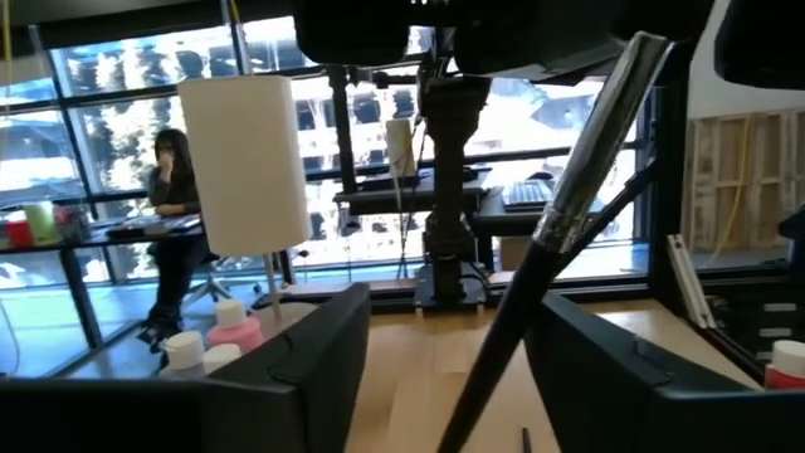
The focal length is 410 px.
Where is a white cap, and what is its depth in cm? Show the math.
Location: (185, 344)
Endpoints: (181, 333), (188, 368)
Apparent span = sqrt((188 - 181)^2 + (368 - 333)^2) = 36 px
Real span: about 3.0 cm
Distance from the camera = focal length * real span / apparent span = 410 * 3.0 / 36 = 34.2 cm
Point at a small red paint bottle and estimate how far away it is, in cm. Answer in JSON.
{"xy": [786, 366], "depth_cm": 35.2}
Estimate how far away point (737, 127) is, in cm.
288.8
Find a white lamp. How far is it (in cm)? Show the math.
Location: (239, 108)
Endpoints: (201, 210), (305, 191)
Apparent span = sqrt((305 - 201)^2 + (210 - 191)^2) = 106 px
Real span: about 15.0 cm
Distance from the camera = focal length * real span / apparent span = 410 * 15.0 / 106 = 58.0 cm
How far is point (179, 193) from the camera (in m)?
2.462
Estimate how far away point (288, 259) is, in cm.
230.2
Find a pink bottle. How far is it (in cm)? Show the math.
Location: (235, 331)
Endpoints: (218, 322), (261, 331)
Apparent span = sqrt((261 - 218)^2 + (331 - 322)^2) = 44 px
Real span: about 4.3 cm
Distance from the camera = focal length * real span / apparent span = 410 * 4.3 / 44 = 40.1 cm
